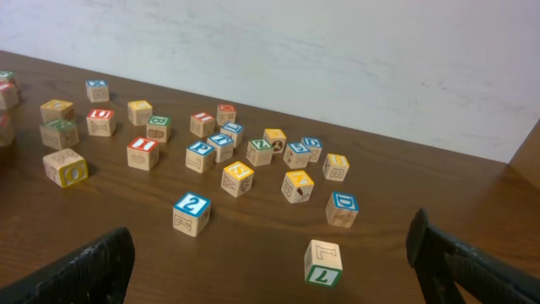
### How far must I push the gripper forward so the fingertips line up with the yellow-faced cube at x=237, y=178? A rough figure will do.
~23 cm

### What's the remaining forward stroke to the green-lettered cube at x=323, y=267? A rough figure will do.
~12 cm

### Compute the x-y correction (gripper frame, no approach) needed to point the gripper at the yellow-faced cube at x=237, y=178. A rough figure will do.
4 cm to the left, then 10 cm down

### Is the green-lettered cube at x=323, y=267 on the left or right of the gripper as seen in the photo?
right

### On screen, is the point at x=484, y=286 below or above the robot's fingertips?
below

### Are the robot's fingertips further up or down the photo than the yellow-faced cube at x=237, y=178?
down

